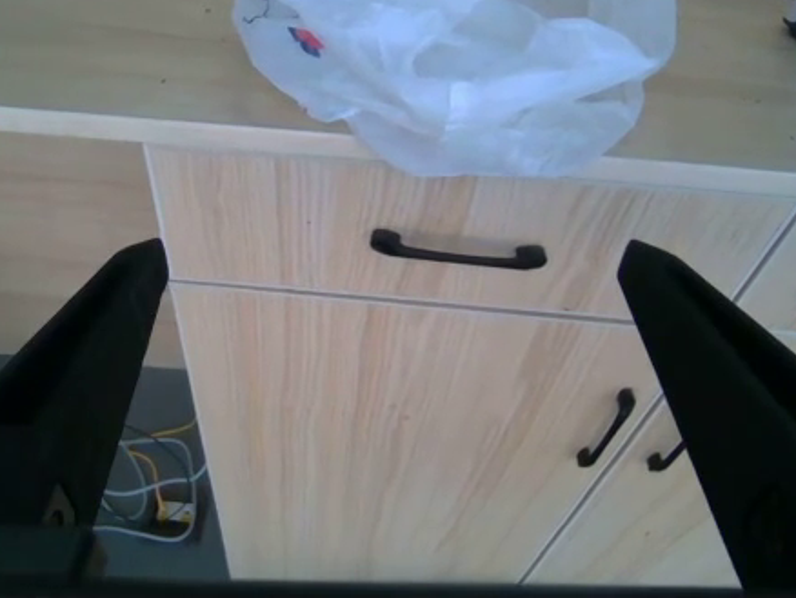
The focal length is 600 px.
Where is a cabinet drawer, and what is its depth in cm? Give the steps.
Position in the image: (271, 219)
Edges: (163, 213), (755, 262)
Size in the image = sqrt((755 - 163)**2 + (262 - 213)**2) = 594 px
True size ~ 43.4 cm
Depth = focal length * true size / size in the image = 600 * 43.4 / 594 = 43.8 cm
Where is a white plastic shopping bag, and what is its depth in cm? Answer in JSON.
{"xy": [477, 49], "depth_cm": 30.7}
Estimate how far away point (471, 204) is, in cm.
40.9
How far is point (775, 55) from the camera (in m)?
0.510
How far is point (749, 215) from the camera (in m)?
0.401
